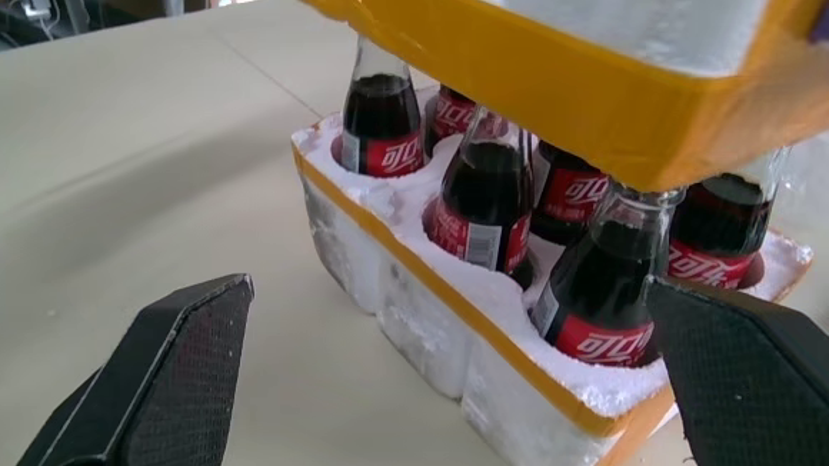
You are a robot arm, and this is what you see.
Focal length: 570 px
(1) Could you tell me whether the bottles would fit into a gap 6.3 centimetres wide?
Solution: yes
